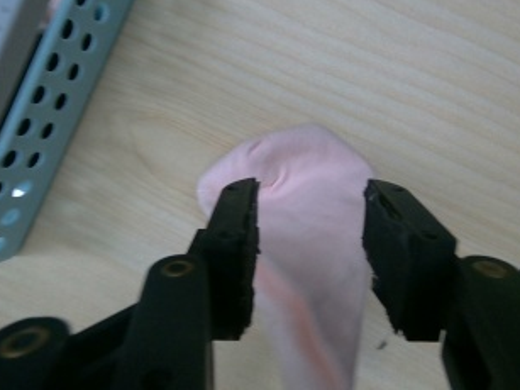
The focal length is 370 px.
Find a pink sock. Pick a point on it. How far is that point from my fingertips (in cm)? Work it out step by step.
Where the fingertips would meet: pixel (307, 207), depth ≈ 11.2 cm
Pink sock: pixel (312, 173), depth ≈ 18.8 cm
Ahead = object depth - fingertip depth = 18.8 - 11.2 = 7.6 cm
Right of the fingertips ≈ 0.8 cm
Down from the fingertips ≈ -1.3 cm
Distance = √(ahead² + right² + down²) = √(7.6² + 0.8² + (-1.3)²) = 7.8 cm
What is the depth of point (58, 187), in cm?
19.5
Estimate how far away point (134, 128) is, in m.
0.193
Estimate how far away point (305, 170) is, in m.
0.188
